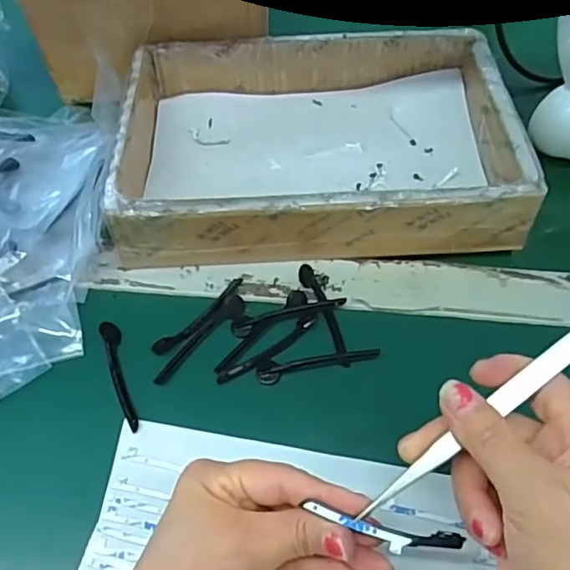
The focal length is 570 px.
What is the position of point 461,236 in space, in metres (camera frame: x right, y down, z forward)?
(0.115, -0.032, 0.374)

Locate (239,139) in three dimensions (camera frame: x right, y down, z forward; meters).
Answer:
(-0.035, -0.112, 0.440)

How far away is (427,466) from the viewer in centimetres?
24.1

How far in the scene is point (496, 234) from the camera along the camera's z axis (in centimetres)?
37.7

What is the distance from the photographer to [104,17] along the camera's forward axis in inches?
17.10

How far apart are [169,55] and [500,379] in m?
0.35

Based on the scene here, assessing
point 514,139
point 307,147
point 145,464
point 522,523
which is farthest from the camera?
point 307,147

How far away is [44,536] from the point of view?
11.94 inches

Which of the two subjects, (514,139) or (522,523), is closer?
(522,523)

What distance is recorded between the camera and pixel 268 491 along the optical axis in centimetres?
25.0

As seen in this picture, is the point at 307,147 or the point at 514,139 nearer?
the point at 514,139

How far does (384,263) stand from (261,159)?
0.401 feet

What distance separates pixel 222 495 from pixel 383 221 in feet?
0.63

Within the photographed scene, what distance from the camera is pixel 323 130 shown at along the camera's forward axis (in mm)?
442

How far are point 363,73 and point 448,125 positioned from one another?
84mm

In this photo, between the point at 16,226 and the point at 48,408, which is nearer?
the point at 48,408

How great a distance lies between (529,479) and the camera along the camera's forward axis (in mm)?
213

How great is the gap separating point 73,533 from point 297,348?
0.16 m

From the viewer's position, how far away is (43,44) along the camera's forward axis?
452 millimetres

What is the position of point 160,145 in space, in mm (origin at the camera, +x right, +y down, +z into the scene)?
(-96, -107, 439)

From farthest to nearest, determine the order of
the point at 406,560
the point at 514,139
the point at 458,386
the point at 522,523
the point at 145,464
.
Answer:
the point at 514,139
the point at 145,464
the point at 406,560
the point at 458,386
the point at 522,523

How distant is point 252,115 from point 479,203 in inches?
7.85

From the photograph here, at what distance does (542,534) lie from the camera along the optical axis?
206 mm
